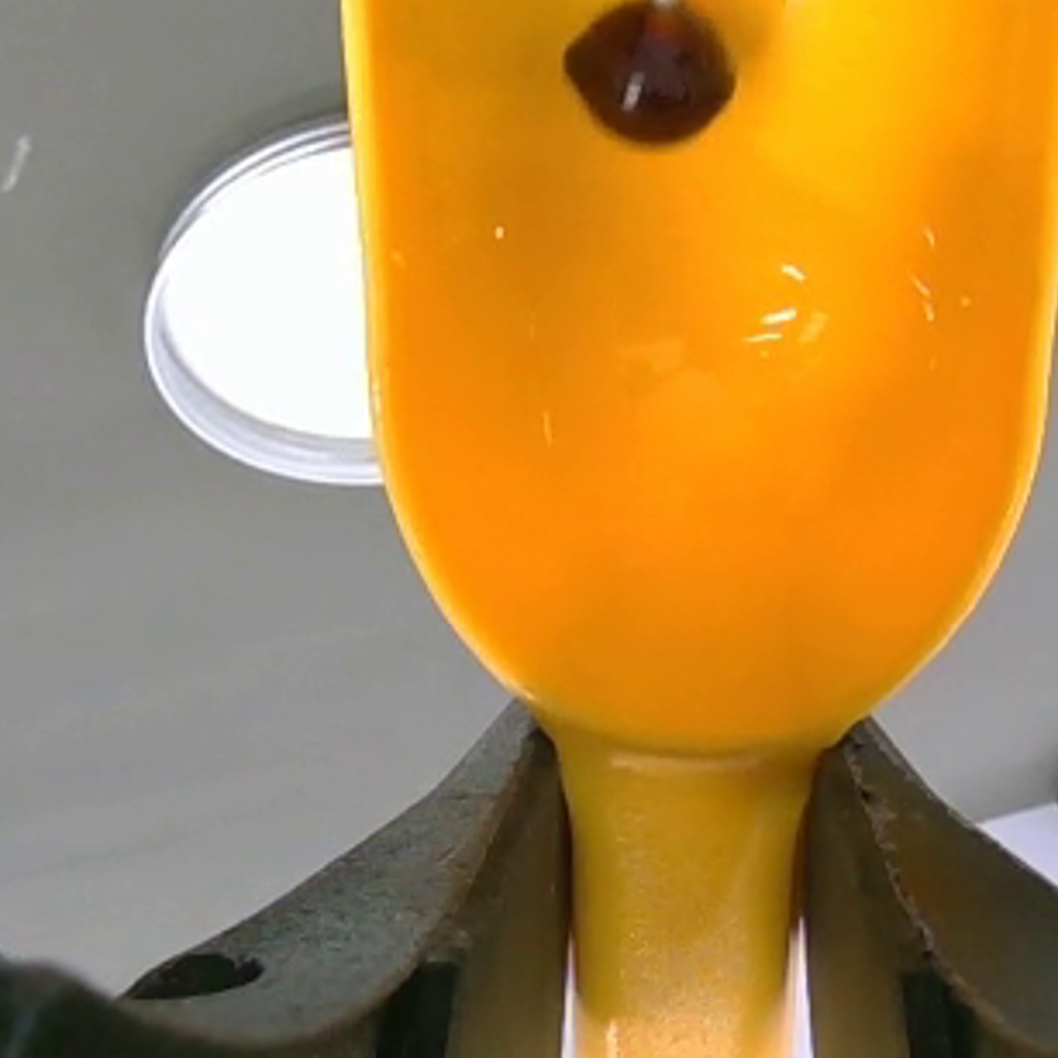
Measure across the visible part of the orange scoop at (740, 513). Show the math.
Physical size ≈ 5.5 cm
Endpoints: (398, 513), (1021, 513)
Size in pixels = 1021 − 398 = 623 px
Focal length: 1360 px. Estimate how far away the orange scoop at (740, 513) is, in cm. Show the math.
Depth = focal length × physical size ÷ size in pixels = 1360 × 5.5 ÷ 623 = 12.0 cm
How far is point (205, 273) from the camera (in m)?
0.230
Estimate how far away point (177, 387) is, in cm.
24.4
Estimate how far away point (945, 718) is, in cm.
50.5
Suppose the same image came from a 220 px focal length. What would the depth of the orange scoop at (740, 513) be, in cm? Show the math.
Depth = focal length × physical size ÷ size in pixels = 220 × 5.5 ÷ 623 = 1.9 cm
